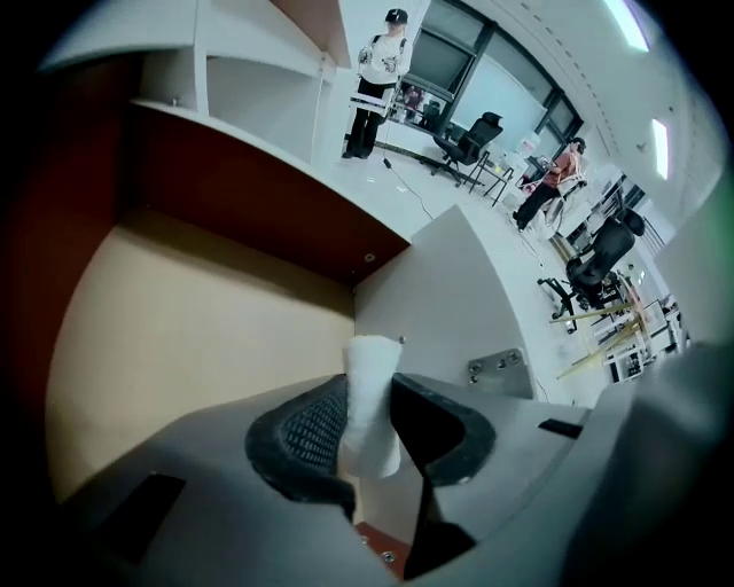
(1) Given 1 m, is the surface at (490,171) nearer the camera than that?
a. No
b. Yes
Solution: a
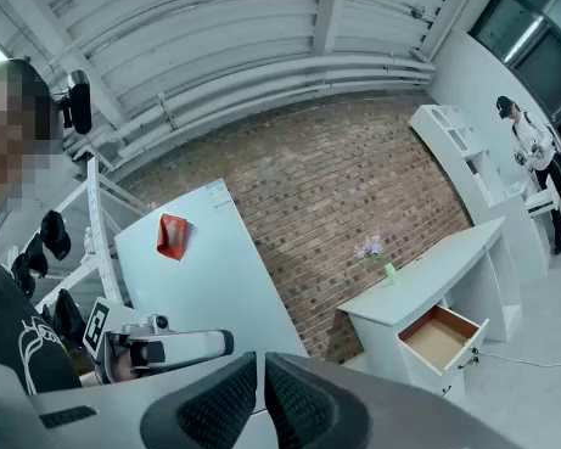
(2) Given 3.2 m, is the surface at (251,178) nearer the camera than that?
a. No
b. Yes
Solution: b
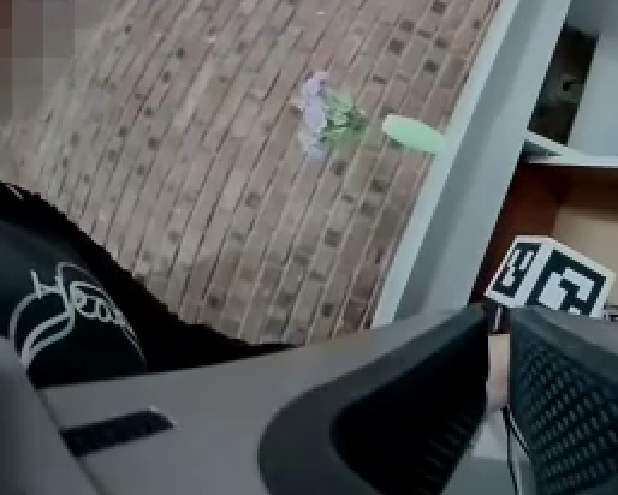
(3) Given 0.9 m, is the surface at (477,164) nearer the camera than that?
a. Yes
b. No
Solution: a
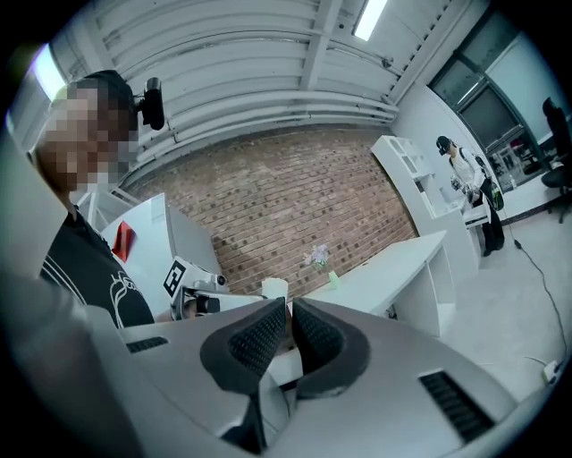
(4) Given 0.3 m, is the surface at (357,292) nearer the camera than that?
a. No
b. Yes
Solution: a
